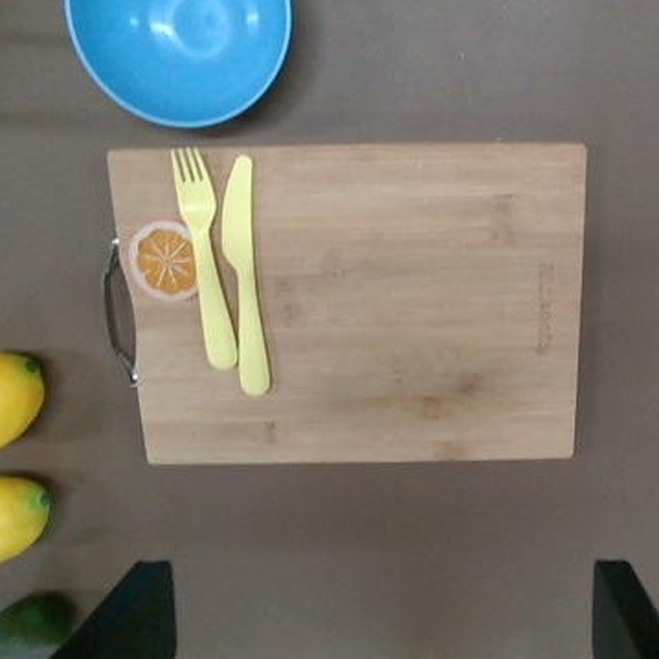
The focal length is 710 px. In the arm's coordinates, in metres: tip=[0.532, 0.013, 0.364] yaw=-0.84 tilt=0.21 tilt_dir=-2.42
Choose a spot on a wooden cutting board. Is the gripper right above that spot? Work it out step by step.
Wooden cutting board: pixel (421, 267)
Going straight down, the gripper lands at: (414, 245)
Gap right in the image ~ 0.004 m
Gap up in the image ~ -0.016 m
Image right, in the arm's axes = (cos(yaw), sin(yaw)) = (cos(-0.84), sin(-0.84)) = (0.667, -0.745)
Image up, in the arm's axes = (-sin(yaw), cos(yaw)) = (0.745, 0.667)
Move = gap right * image right + gap up * image up = 0.004 * (0.667, -0.745) + (-0.016) * (0.745, 0.667) = (-0.009, -0.014) m
Goal = tip + move = (0.532, 0.013) + (-0.009, -0.014) = (0.523, -0.001) m
Distance to move = sqrt((-0.009)**2 + (-0.014)**2) = 0.017 m
Lined up (within 0.02 m)? 0.017 < 0.02, so yes
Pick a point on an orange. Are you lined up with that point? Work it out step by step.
Orange: pixel (160, 245)
Going straight down, the gripper lands at: (414, 245)
Gap right in the image ~ -0.179 m
Gap up in the image ~ 0.006 m
Image right, in the arm's axes = (cos(yaw), sin(yaw)) = (cos(-0.84), sin(-0.84)) = (0.667, -0.745)
Image up, in the arm's axes = (-sin(yaw), cos(yaw)) = (0.745, 0.667)
Move = gap right * image right + gap up * image up = -0.179 * (0.667, -0.745) + 0.006 * (0.745, 0.667) = (-0.115, 0.137) m
Goal = tip + move = (0.532, 0.013) + (-0.115, 0.137) = (0.417, 0.150) m
Distance to move = sqrt((-0.115)**2 + 0.137**2) = 0.179 m
Lined up (within 0.02 m)? 0.179 >= 0.02, so no
